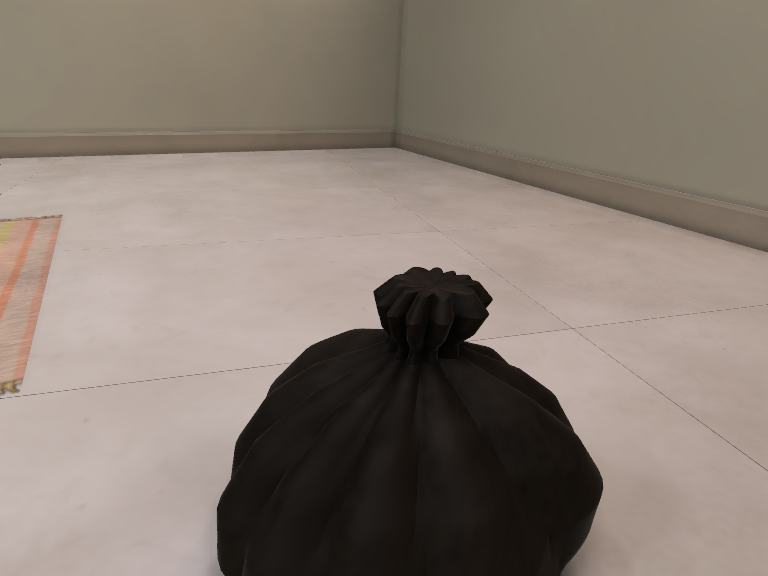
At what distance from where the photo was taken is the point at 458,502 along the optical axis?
1.037 ft

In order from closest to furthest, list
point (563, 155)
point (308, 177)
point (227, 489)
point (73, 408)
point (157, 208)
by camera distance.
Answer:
point (227, 489) → point (73, 408) → point (157, 208) → point (563, 155) → point (308, 177)

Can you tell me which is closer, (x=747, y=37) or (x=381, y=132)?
(x=747, y=37)

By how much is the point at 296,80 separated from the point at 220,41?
0.393 metres

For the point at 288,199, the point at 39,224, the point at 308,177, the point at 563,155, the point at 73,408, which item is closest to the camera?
the point at 73,408

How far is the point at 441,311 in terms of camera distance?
359 millimetres

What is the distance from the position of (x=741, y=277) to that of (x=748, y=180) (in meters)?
0.374

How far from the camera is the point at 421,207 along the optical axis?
1.581m

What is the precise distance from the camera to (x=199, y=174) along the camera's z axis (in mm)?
1928

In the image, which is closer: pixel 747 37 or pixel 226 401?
pixel 226 401

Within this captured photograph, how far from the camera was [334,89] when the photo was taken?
2625 millimetres

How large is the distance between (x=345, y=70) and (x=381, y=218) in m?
1.521

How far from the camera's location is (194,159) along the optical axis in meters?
2.240

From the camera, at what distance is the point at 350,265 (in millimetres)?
1074

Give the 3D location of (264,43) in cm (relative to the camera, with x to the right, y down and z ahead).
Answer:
(-57.5, -117.6, 238.8)

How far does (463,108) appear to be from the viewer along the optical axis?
2313 mm

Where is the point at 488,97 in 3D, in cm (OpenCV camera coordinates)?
(45.3, -82.6, 215.2)

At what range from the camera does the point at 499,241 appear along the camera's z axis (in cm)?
127.9

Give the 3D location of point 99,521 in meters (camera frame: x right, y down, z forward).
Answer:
(-0.256, 0.210, 0.447)

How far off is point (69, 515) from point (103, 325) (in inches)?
15.54

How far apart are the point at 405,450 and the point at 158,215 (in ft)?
4.130

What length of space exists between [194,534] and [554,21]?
195.1cm

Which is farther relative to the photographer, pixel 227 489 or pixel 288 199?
pixel 288 199
